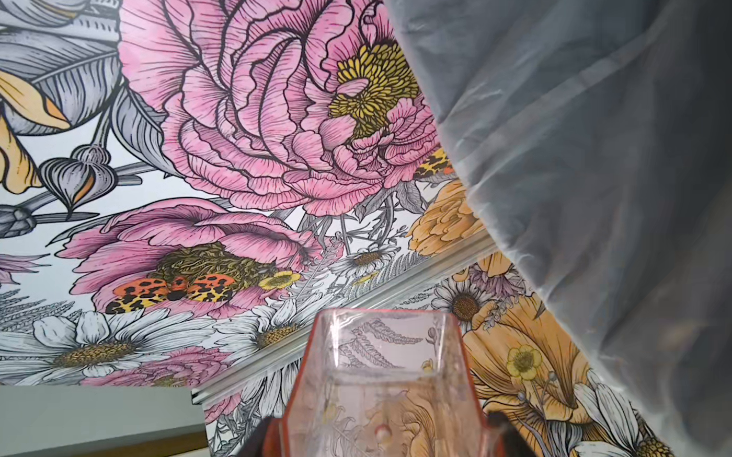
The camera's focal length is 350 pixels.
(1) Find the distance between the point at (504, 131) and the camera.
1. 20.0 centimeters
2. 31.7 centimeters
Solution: 1. 20.0 centimeters
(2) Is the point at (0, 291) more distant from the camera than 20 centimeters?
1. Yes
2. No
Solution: 1. Yes
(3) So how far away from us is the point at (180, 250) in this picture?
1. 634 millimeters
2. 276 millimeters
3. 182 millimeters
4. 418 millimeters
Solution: 4. 418 millimeters
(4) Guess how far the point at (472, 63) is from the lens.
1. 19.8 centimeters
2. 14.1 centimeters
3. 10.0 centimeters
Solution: 1. 19.8 centimeters
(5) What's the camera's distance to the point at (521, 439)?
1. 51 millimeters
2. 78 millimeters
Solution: 2. 78 millimeters
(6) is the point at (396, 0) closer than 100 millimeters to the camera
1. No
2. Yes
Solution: 1. No
